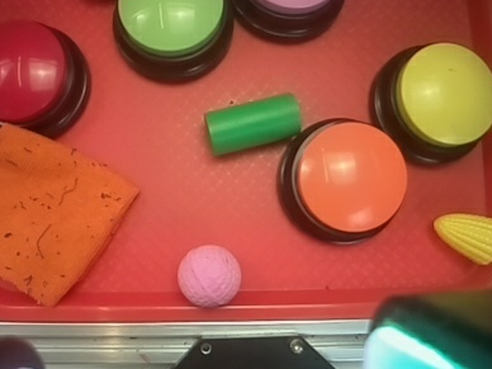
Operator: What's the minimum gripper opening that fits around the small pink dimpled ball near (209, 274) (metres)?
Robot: 0.040 metres
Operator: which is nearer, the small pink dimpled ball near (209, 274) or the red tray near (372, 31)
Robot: The small pink dimpled ball
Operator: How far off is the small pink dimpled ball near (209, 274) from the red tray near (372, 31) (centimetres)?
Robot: 21.2 centimetres
